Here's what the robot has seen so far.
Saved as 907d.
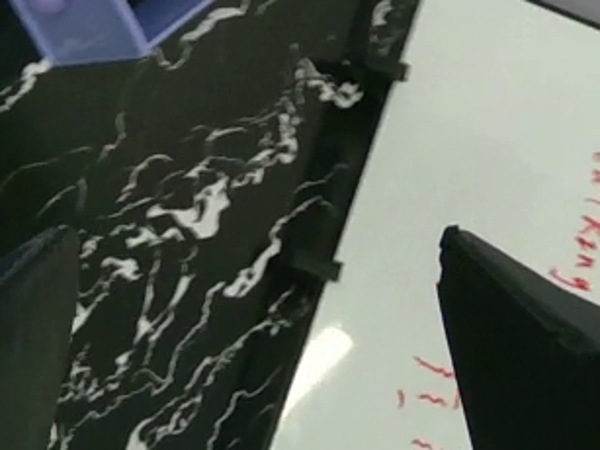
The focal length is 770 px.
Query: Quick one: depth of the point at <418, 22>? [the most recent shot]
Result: 21.3 inches
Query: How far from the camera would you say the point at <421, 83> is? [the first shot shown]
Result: 20.9 inches
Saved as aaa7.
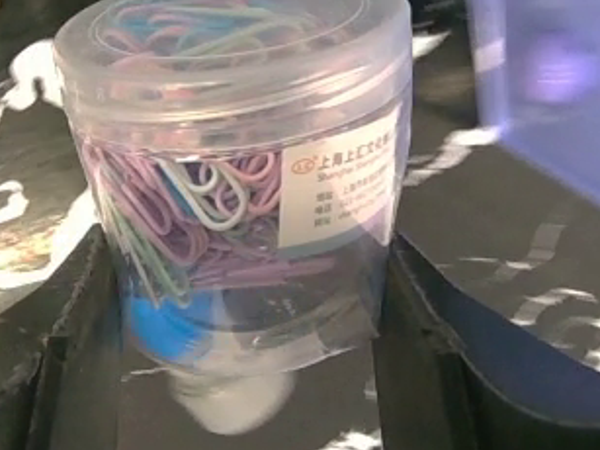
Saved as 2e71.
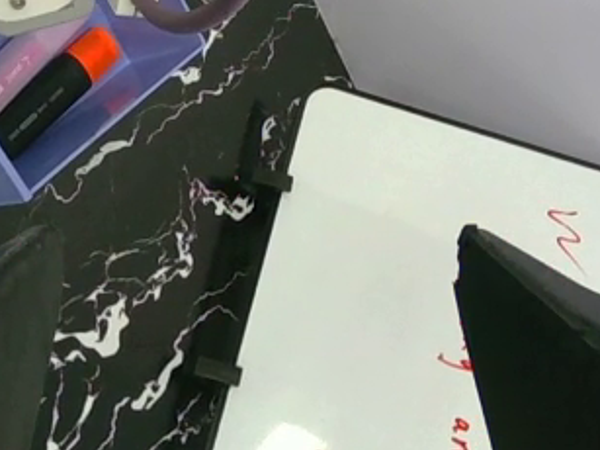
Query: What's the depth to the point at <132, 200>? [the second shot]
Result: 4.4 inches
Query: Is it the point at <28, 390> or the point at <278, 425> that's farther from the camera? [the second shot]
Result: the point at <278, 425>
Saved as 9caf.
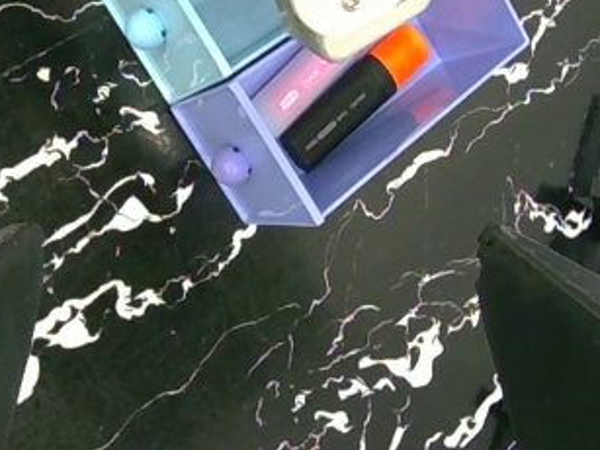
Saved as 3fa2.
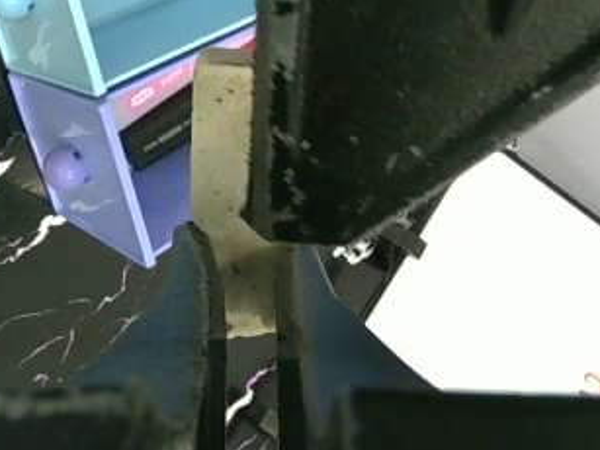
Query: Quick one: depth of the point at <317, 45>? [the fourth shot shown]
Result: 8.6 inches
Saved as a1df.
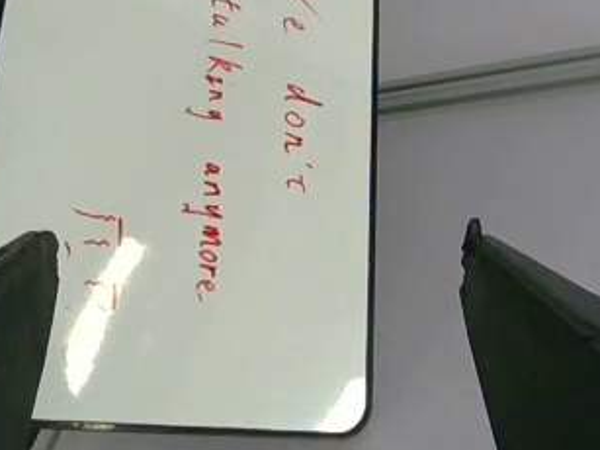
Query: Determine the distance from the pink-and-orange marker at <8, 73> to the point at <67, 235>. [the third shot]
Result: 4.1 inches
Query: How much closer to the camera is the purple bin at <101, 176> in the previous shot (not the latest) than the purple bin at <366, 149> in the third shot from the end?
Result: 4.3 inches
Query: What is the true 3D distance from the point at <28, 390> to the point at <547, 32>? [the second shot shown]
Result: 6.7 inches
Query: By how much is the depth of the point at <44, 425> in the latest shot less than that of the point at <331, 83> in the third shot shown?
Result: 7.9 inches
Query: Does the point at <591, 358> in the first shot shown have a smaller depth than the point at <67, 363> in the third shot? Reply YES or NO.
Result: YES
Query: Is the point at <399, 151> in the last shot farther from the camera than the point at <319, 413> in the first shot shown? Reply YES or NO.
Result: YES
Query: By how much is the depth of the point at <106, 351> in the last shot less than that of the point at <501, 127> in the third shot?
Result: 6.6 inches
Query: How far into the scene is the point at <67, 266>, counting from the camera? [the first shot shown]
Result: 5.6 inches
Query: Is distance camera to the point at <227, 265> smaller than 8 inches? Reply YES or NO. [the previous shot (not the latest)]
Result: YES
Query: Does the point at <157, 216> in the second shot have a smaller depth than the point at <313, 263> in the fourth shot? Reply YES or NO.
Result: YES
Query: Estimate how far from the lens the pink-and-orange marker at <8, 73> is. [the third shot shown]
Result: 16.3 inches
